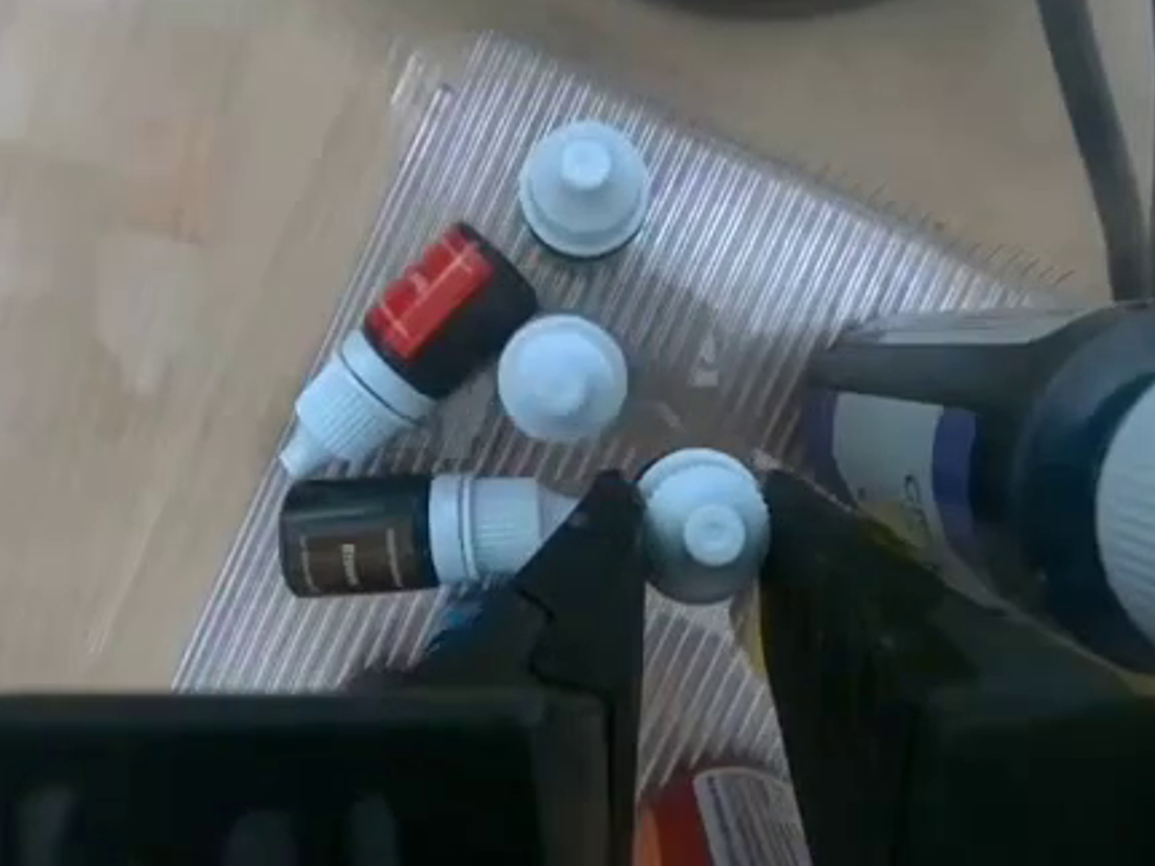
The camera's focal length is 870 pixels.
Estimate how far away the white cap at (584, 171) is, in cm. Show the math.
Actual span ≈ 1.9 cm
Opposite edges: (584, 121), (584, 256)
Span in pixels = 256 − 121 = 135 px
Depth = focal length × actual span / span in pixels = 870 × 1.9 / 135 = 12.2 cm
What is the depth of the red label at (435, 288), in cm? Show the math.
Actual span ≈ 2.1 cm
Opposite edges: (381, 343), (477, 247)
Span in pixels = √((477 − 381)² + (343 − 247)²) = 136 px
Depth = focal length × actual span / span in pixels = 870 × 2.1 / 136 = 13.4 cm
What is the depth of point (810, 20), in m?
0.152
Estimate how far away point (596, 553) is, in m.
0.082
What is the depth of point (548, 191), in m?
0.118
